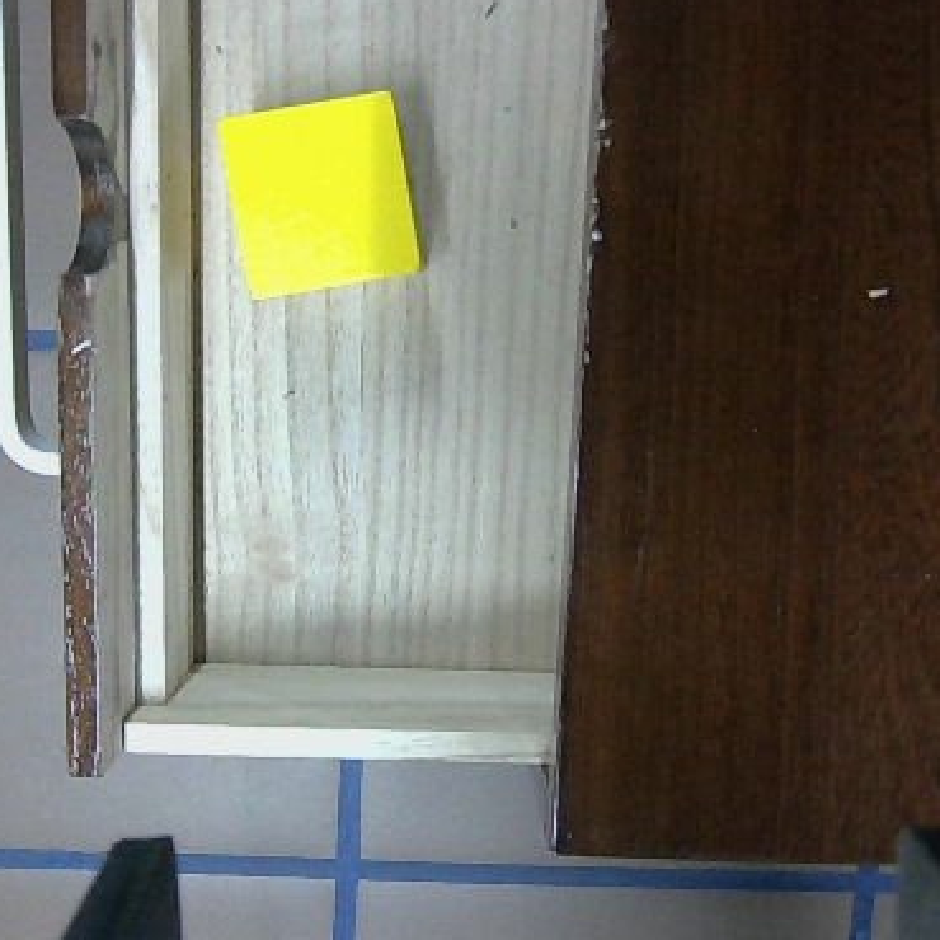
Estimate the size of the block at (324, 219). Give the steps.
Actual size ≈ 5.0 cm
Opposite edges: (304, 106), (336, 286)
Size in the image = √((336 - 304)² + (286 - 106)²) = 183 px
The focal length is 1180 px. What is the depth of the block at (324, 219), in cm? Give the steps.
Depth = focal length × actual size / size in the image = 1180 × 5.0 / 183 = 32.2 cm
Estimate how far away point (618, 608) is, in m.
0.304
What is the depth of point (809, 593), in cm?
30.5
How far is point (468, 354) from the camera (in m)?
0.382
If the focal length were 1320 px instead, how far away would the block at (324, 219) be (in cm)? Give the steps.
Depth = focal length × actual size / size in the image = 1320 × 5.0 / 183 = 36.1 cm
